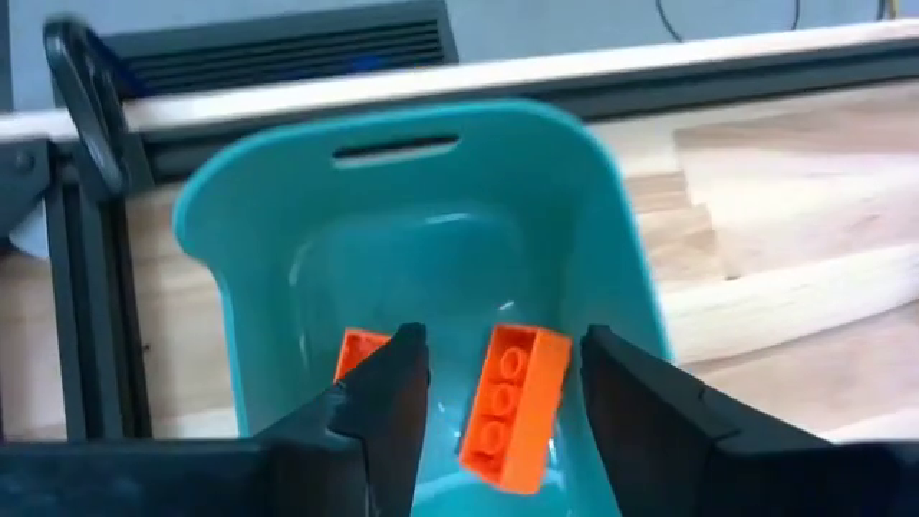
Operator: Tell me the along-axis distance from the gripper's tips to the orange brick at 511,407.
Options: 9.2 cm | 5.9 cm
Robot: 5.9 cm
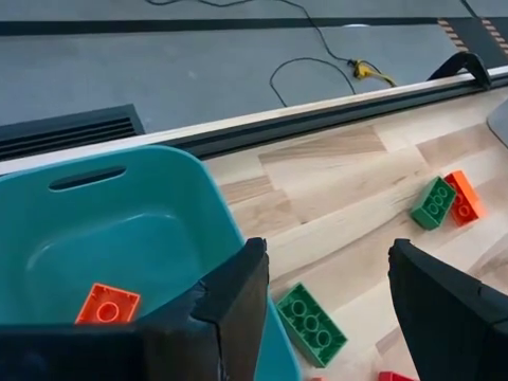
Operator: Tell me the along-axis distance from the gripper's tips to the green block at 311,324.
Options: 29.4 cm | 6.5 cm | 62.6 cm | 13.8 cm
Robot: 13.8 cm
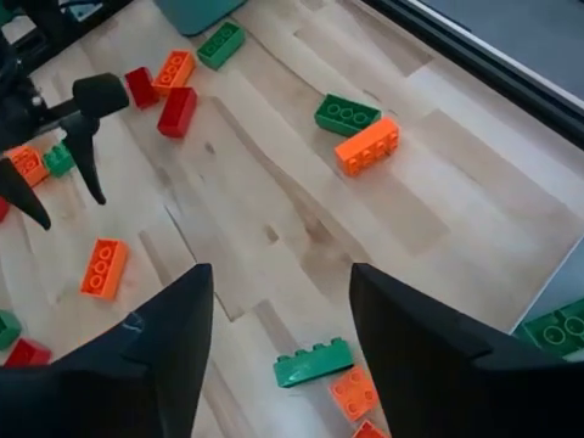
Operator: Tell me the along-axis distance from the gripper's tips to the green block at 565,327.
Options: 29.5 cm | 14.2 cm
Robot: 14.2 cm
